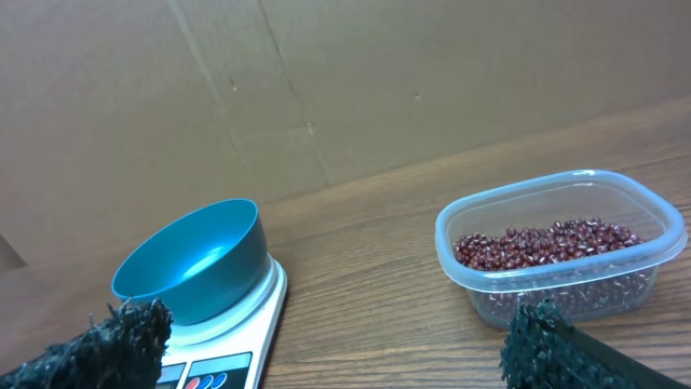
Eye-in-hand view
Pixel (236, 338) has a depth from the camera of 345 millimetres.
Pixel (410, 91) lies at a distance from pixel (658, 67) of about 353 millimetres.
The segment joining pixel (499, 367) and pixel (261, 79) has a length of 526 millimetres.
